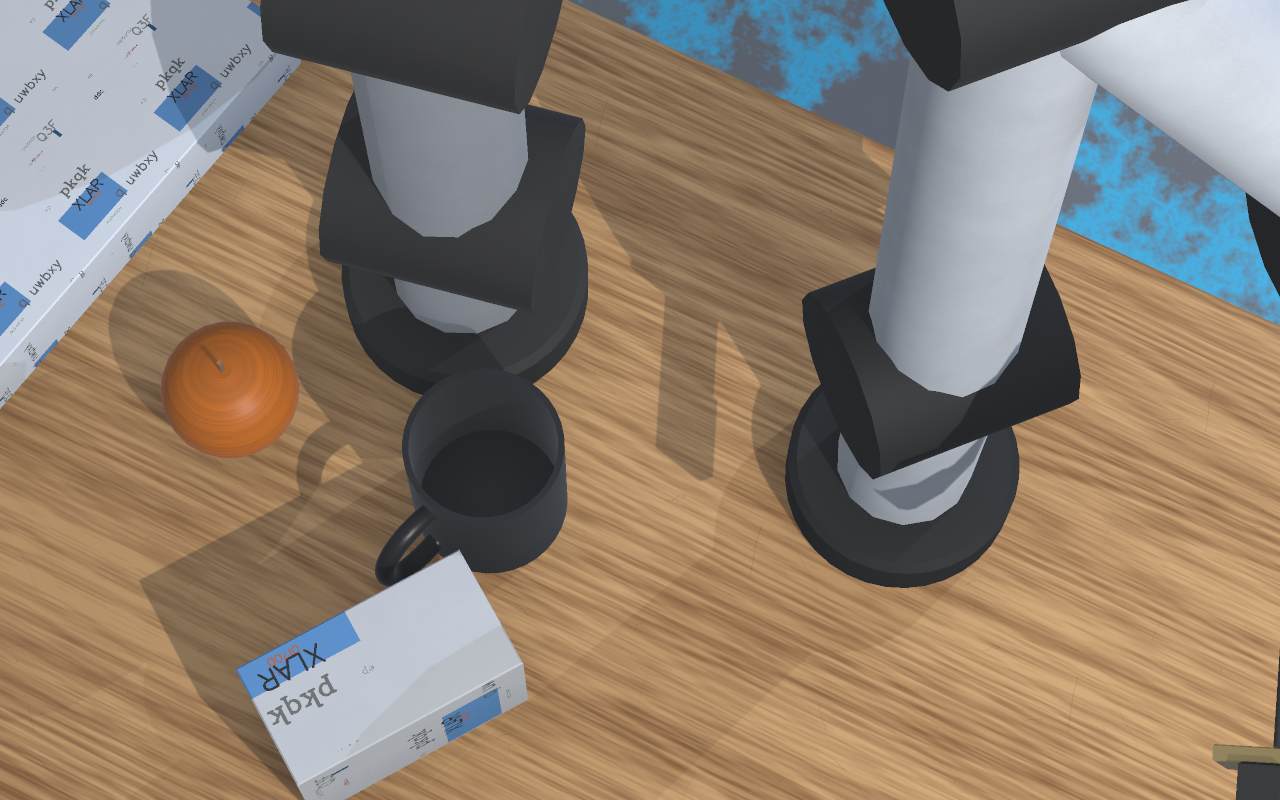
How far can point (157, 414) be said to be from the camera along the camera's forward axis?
57.82 inches

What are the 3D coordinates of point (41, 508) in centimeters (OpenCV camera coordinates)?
(-29.8, 5.4, 145.3)

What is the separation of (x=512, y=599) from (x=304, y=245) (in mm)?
217

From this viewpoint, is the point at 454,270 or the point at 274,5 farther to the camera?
the point at 454,270

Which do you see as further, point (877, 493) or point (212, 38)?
point (212, 38)

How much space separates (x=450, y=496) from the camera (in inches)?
57.16

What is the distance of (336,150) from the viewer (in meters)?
1.321

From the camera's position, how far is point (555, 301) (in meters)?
1.452

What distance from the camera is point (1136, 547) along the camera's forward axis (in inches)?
57.11

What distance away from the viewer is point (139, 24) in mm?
1493

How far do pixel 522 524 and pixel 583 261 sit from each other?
0.155 m

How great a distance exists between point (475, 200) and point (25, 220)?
289 millimetres

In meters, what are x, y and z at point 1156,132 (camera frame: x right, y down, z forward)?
(0.394, -0.204, 2.223)

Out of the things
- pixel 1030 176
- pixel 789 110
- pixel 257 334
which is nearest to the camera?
pixel 1030 176

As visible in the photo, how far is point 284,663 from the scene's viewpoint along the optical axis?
1349 millimetres

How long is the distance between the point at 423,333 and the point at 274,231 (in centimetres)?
11.1

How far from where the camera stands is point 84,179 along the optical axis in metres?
1.465
